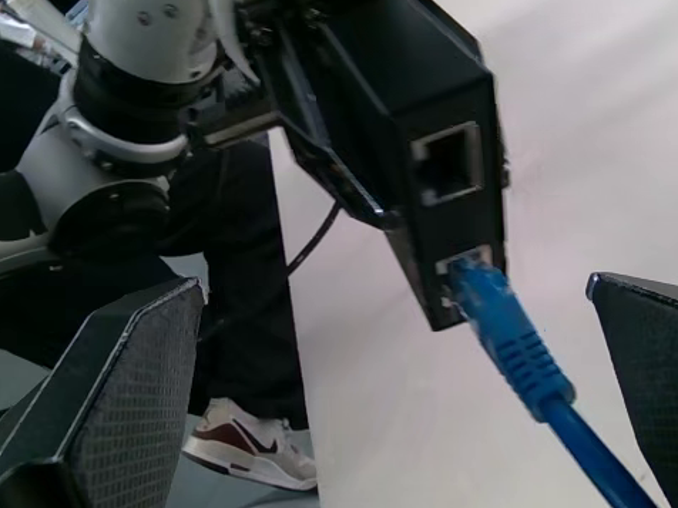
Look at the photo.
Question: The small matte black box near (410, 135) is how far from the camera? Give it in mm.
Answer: 98 mm

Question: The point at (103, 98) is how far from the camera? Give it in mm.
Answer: 247 mm

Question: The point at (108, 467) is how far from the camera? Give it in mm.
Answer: 64 mm

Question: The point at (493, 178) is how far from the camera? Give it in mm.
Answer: 105 mm

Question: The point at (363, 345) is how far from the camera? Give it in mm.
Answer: 301 mm

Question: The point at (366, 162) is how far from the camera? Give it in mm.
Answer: 115 mm

